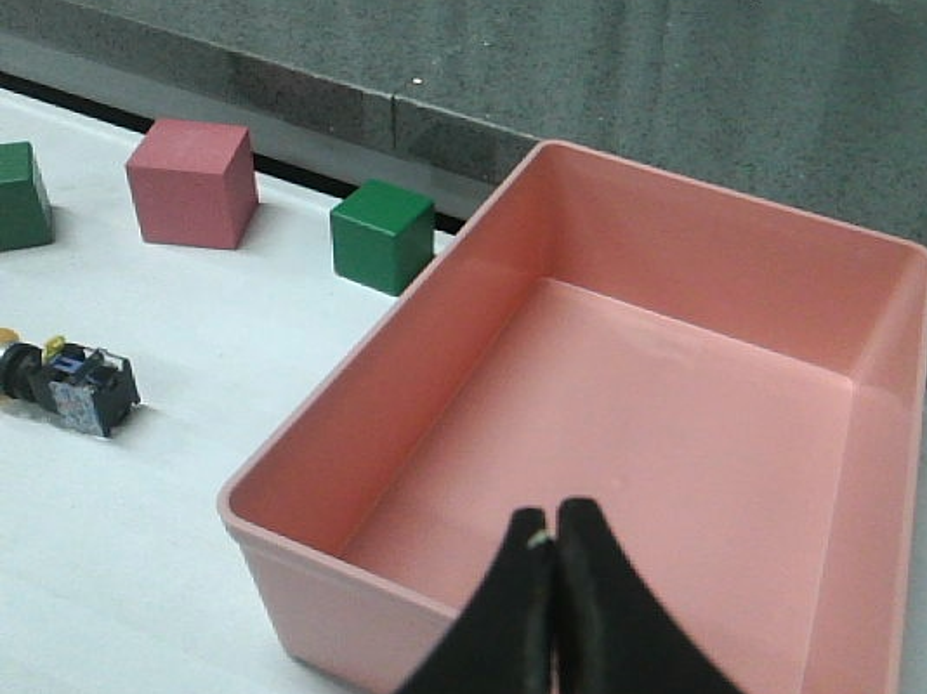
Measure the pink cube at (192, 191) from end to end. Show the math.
Actual size ~ 8.2 cm
Edge pixels: (192, 122), (192, 245)
Size in the image = 245 - 122 = 123 px
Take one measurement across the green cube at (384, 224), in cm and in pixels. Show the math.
Actual size ~ 6.7 cm
Edge pixels: (362, 284), (398, 188)
Size in the image = sqrt((398 - 362)**2 + (284 - 188)**2) = 103 px
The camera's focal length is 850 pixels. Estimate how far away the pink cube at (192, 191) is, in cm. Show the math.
Depth = focal length * actual size / size in the image = 850 * 8.2 / 123 = 56.7 cm
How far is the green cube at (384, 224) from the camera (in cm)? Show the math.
Depth = focal length * actual size / size in the image = 850 * 6.7 / 103 = 55.3 cm
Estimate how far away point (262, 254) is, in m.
0.57
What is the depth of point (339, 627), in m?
0.32
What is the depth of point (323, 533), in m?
0.38
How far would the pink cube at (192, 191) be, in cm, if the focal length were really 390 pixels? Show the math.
Depth = focal length * actual size / size in the image = 390 * 8.2 / 123 = 26.0 cm
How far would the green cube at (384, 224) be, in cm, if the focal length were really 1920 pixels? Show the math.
Depth = focal length * actual size / size in the image = 1920 * 6.7 / 103 = 124.9 cm
